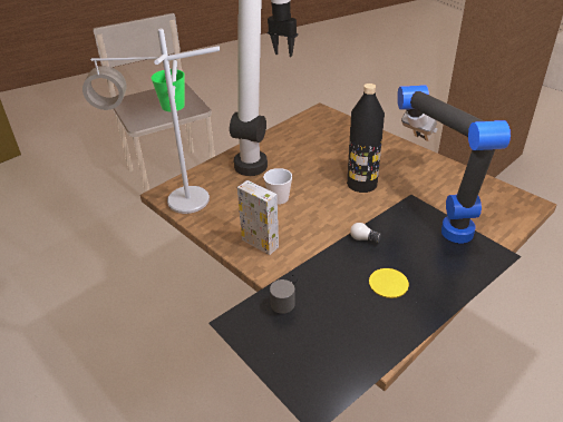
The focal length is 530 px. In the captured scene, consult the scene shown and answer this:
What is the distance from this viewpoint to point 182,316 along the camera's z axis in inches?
88.87

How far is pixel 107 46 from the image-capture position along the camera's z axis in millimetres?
2648

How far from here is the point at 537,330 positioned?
85.11 inches

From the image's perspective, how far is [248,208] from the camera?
1283 mm

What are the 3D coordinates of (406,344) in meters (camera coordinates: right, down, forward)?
(0.257, 0.275, 1.114)

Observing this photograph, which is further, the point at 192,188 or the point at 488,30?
the point at 488,30

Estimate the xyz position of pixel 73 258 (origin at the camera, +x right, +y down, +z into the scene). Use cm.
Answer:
(-99.6, 22.7, 254.5)

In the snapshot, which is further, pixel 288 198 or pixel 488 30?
pixel 488 30

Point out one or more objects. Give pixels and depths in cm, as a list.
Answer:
- coaster [388,283]: 124.0 cm
- cup [279,178]: 150.2 cm
- box [259,216]: 127.0 cm
- bottle [365,141]: 141.0 cm

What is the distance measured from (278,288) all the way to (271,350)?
133 millimetres

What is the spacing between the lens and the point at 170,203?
1.479 metres

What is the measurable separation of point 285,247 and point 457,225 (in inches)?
16.96

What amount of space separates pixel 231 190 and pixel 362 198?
0.377 metres

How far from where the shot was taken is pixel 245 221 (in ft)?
4.321

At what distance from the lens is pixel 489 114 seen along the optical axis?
2.521m

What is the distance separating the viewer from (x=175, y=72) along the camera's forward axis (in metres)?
1.343

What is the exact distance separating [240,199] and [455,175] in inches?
26.81
